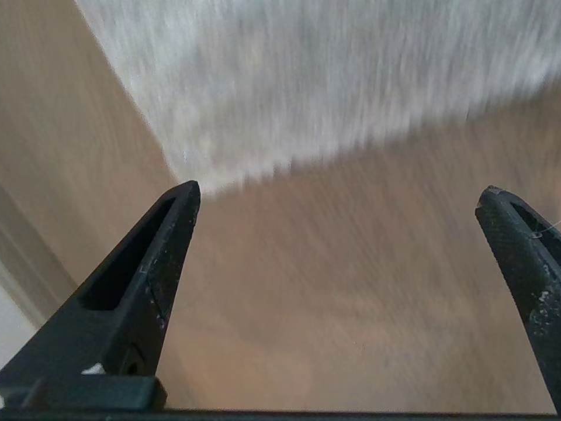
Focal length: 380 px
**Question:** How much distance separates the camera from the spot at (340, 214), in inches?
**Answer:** 8.0 inches, roughly.

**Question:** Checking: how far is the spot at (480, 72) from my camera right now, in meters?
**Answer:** Estimated at 0.135 meters.

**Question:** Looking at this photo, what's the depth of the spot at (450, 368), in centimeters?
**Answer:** About 20.3 centimeters from the camera.

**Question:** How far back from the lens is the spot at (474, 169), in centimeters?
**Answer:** 14.9 centimeters, roughly.

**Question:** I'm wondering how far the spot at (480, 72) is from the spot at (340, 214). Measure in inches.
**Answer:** Roughly 3.8 inches.

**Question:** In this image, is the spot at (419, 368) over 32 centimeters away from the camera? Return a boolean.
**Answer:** False

